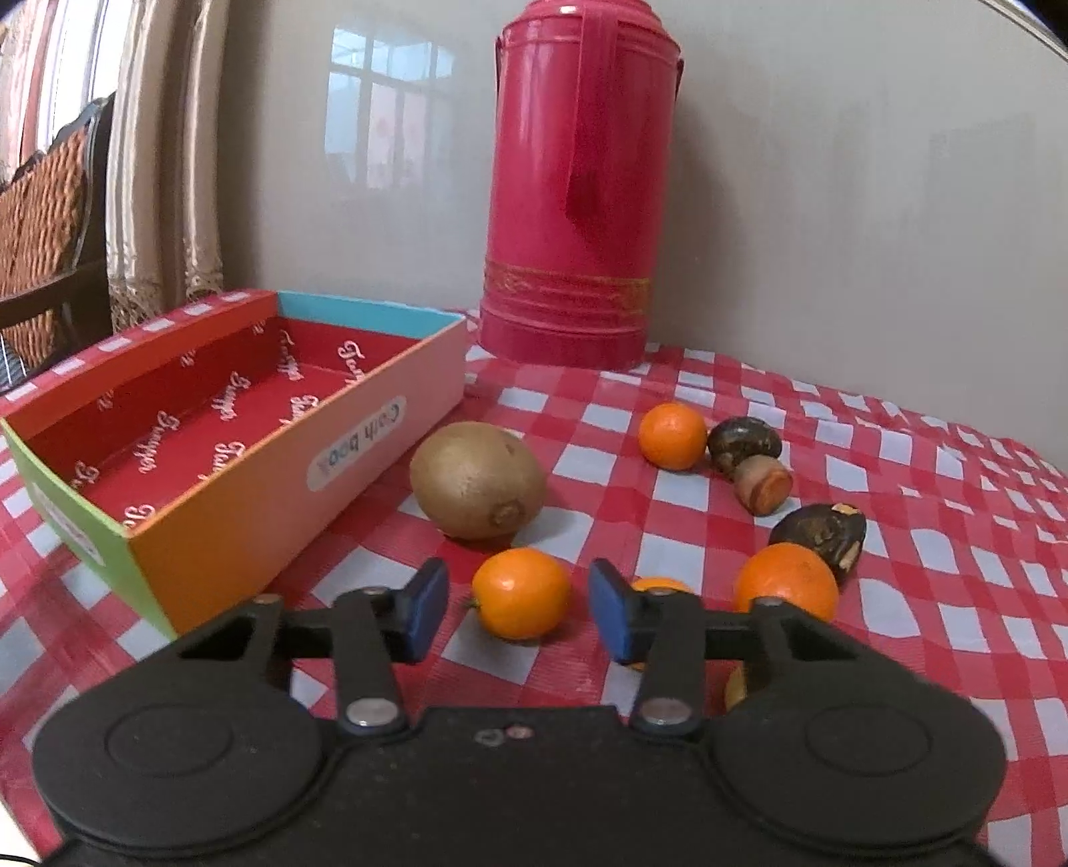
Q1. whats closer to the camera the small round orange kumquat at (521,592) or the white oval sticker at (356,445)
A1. the small round orange kumquat

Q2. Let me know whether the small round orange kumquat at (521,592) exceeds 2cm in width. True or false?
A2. true

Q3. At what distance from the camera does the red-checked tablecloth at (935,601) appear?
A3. 18.3cm

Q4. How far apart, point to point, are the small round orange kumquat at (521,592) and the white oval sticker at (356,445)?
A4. 10.6cm

